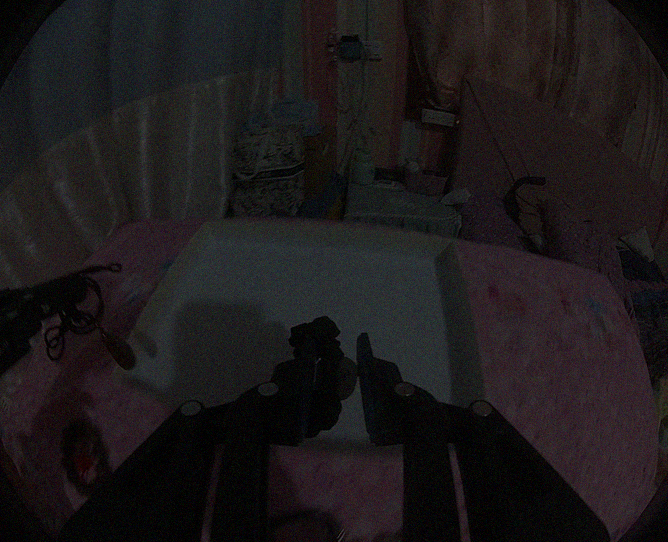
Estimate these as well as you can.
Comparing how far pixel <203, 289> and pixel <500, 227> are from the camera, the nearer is pixel <203, 289>.
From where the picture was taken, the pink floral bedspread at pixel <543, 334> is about 22.5 cm away.
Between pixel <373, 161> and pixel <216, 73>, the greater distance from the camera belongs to pixel <373, 161>.
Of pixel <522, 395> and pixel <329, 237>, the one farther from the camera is pixel <329, 237>.
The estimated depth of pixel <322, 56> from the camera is 80.4 cm.
